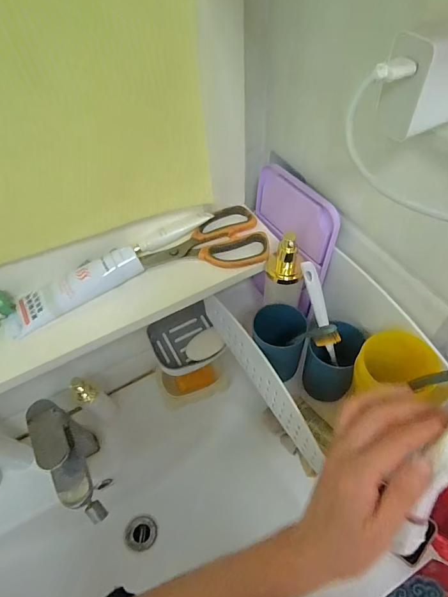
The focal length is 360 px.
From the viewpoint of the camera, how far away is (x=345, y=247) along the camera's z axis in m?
0.404

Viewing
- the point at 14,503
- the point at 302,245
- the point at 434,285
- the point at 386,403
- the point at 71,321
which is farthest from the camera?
the point at 14,503

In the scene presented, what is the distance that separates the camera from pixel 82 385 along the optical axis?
543 millimetres

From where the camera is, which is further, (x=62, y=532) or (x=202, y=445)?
(x=202, y=445)

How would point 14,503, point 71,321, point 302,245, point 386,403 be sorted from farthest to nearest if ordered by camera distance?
point 14,503, point 302,245, point 71,321, point 386,403

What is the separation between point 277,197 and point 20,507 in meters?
0.644

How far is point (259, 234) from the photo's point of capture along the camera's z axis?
0.448 m

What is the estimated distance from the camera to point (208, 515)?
0.733 meters

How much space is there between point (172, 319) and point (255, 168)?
0.866ft

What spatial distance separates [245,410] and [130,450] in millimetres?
250

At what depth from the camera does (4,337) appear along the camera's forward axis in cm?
38.9

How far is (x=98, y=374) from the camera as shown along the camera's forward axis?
631mm

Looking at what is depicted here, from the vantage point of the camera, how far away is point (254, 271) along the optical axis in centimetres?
44.1

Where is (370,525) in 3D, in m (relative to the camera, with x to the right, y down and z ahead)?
(0.094, 0.145, 0.211)

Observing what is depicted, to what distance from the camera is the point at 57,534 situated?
61.1cm

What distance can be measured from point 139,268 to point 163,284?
0.032 meters

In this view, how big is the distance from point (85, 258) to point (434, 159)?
13.82 inches

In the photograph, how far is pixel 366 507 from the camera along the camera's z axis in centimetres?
21.3

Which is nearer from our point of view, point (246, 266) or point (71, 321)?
point (71, 321)

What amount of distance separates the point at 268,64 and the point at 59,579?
83.6 centimetres

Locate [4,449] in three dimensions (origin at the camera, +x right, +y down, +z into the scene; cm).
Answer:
(-36.9, 25.7, 60.1)

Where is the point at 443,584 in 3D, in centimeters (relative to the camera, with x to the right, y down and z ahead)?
(68.4, 89.1, 100.0)

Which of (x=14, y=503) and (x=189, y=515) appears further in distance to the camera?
(x=189, y=515)
